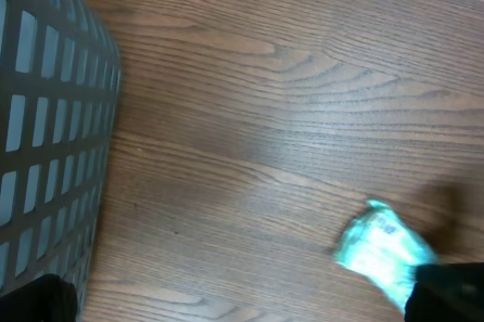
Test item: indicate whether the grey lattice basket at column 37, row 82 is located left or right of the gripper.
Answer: That's left.
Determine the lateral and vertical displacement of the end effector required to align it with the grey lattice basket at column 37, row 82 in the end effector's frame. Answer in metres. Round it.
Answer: You'd move 0.10 m to the left and 0.04 m up.
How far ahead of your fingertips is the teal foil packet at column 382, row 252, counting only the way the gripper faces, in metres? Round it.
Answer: Something like 0.21 m.
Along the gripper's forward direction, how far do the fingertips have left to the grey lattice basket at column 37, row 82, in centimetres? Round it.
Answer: I'd say 10 cm.
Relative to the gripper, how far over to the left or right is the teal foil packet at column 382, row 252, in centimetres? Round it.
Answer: Looks like 14 cm to the right.
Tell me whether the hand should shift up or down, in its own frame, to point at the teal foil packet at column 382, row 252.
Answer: In the end effector's frame, pointing straight at the teal foil packet at column 382, row 252 requires the gripper to move down.
